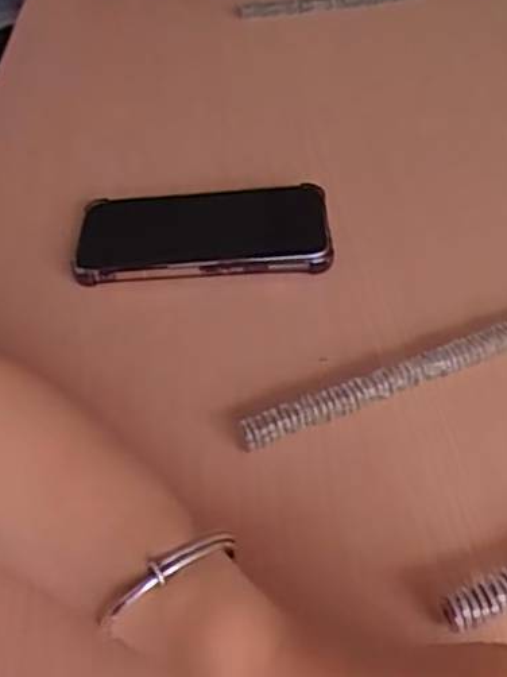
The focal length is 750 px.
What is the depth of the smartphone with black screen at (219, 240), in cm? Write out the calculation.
Edge pixels: (75, 243), (330, 230)
Physical span ≈ 16.5 cm
Apparent span = √((330 − 75)² + (243 − 230)²) = 255 px
Depth = focal length × physical span / apparent span = 750 × 16.5 / 255 = 48.5 cm
